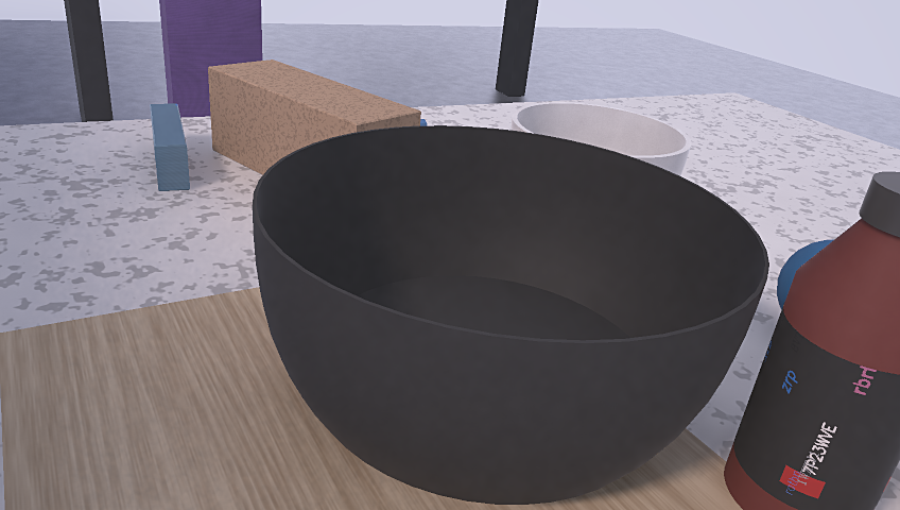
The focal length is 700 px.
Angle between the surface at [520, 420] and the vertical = 6 degrees
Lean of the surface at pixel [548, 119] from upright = 4 degrees
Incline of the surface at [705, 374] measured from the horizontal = 87 degrees
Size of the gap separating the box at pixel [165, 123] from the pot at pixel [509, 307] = 172 millimeters
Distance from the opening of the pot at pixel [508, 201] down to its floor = 84 millimeters
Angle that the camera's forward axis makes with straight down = 63 degrees
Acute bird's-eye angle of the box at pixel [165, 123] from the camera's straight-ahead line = 25 degrees
